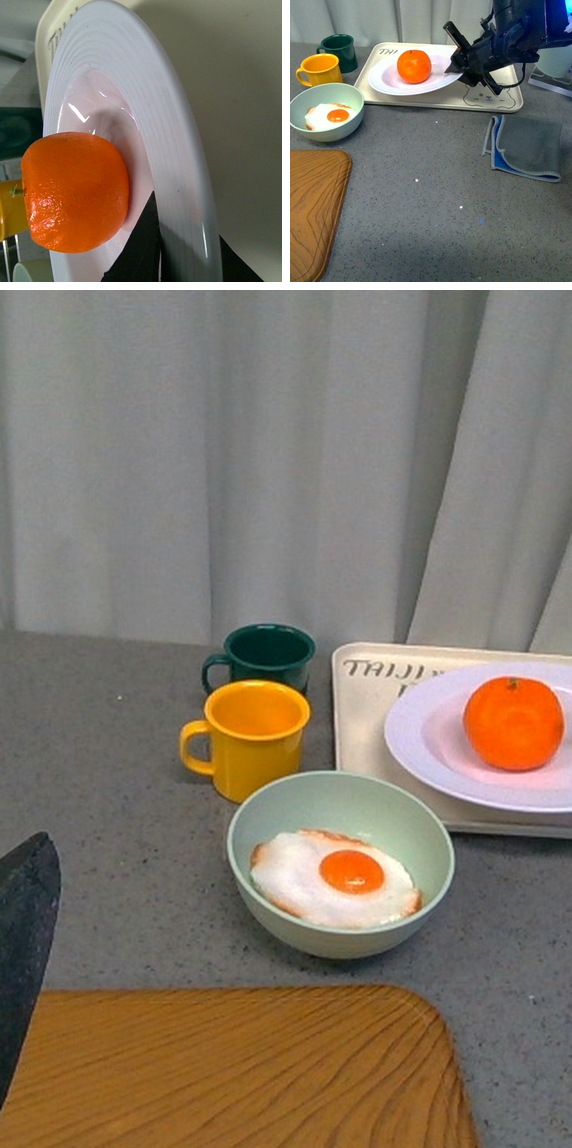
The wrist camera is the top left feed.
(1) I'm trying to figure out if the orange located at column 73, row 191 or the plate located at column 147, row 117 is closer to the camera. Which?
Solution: plate
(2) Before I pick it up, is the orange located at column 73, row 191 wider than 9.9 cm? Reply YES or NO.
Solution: NO.
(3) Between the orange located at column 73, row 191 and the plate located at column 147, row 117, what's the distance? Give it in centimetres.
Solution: 6.7
